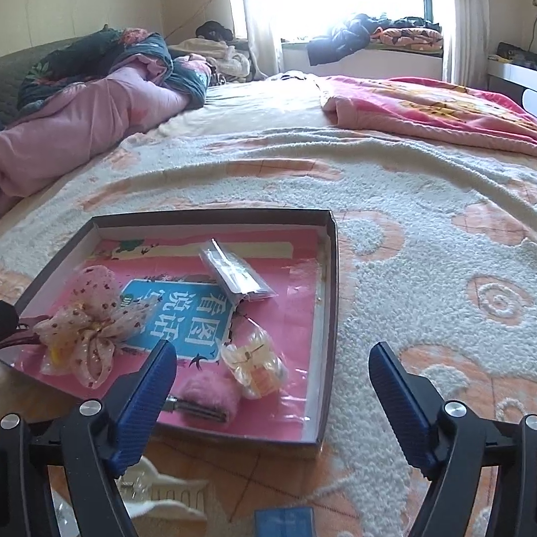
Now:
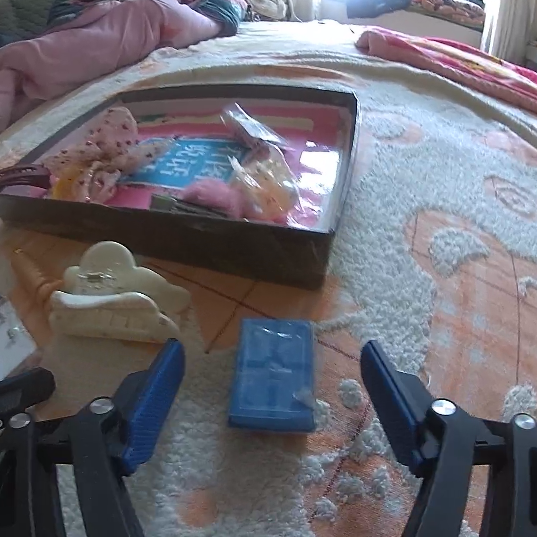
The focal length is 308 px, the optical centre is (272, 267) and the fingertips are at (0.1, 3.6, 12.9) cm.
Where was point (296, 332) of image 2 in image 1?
[298, 519]
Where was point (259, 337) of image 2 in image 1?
[270, 526]
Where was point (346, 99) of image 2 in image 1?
[323, 217]
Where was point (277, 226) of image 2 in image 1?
[271, 440]
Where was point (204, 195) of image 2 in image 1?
[200, 397]
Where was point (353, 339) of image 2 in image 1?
[346, 499]
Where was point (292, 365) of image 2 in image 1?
out of view
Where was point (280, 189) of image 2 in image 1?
[269, 375]
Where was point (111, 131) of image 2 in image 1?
[94, 292]
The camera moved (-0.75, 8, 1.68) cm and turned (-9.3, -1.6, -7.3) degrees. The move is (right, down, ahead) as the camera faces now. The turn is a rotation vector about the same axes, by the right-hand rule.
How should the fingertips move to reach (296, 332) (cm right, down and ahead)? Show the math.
In image 1: (298, 519)
Lens distortion: too large to triangulate
Depth ≈ 11.5 cm
Right of the camera = (x - centre x) · depth / focal length = (296 - 272) · 11.5 / 308 = 0.9 cm
Down from the camera = (y - centre y) · depth / focal length = (332 - 267) · 11.5 / 308 = 2.4 cm
From the fingertips = (right, down, depth) - fingertips = (0.9, 2.4, 11.5) - (0.1, 3.6, 12.9) = (0.8, -1.2, -1.4) cm
If I closed now, would that point be between the fingertips? maybe
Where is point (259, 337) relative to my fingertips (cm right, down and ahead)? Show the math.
In image 1: (270, 526)
Lens distortion: too large to triangulate
Depth ≈ 11.4 cm
Right of the camera = (x - centre x) · depth / focal length = (259 - 272) · 11.4 / 308 = -0.5 cm
Down from the camera = (y - centre y) · depth / focal length = (337 - 267) · 11.4 / 308 = 2.6 cm
From the fingertips = (right, down, depth) - fingertips = (-0.5, 2.6, 11.4) - (0.1, 3.6, 12.9) = (-0.6, -1.0, -1.5) cm
If I closed now, would that point be between the fingertips? maybe
